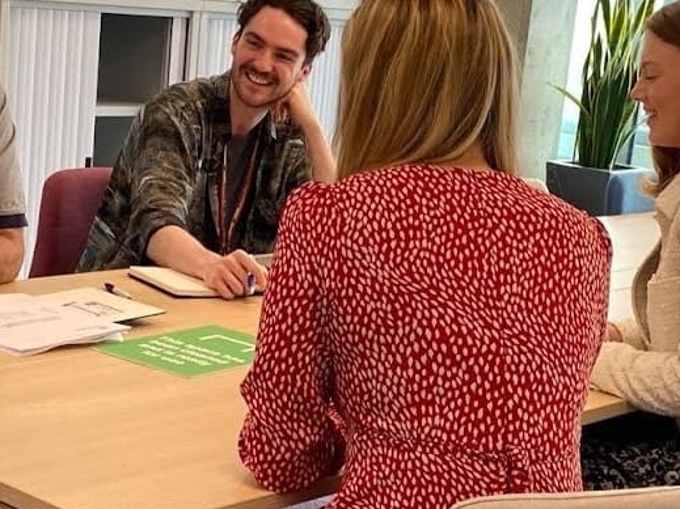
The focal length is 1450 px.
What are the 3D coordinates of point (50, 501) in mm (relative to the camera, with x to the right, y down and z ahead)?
(-322, 276, 1595)

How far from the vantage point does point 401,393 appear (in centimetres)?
166

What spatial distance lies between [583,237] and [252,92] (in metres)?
1.46

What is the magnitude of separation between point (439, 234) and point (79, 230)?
164 centimetres

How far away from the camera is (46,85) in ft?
15.1

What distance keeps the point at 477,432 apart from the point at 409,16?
52cm

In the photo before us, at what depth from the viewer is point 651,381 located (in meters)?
2.32

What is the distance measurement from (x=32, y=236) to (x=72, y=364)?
9.42ft

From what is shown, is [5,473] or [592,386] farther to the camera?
[592,386]

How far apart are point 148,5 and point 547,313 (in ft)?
11.0

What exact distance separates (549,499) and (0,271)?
1.40 metres

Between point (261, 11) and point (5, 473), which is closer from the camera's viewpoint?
point (5, 473)

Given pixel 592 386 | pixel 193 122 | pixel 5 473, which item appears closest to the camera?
pixel 5 473

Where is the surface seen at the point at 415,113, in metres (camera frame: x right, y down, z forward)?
(0.09, -0.17, 1.79)

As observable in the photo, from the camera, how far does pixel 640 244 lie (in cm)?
394

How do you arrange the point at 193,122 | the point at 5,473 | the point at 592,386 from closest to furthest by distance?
the point at 5,473 < the point at 592,386 < the point at 193,122

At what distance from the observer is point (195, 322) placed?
2536 millimetres

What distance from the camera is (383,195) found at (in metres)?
1.69

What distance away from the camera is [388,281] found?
165 centimetres

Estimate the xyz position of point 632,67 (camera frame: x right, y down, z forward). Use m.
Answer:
(1.28, -0.83, 6.57)

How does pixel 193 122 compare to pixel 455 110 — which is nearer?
pixel 455 110

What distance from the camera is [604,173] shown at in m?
6.49

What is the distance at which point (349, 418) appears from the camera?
1751mm
